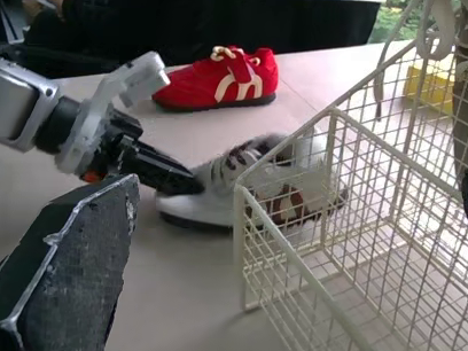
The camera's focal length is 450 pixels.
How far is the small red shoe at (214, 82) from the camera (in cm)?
56.5
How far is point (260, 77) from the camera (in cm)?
57.0
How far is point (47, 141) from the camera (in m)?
0.351
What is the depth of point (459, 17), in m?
0.248
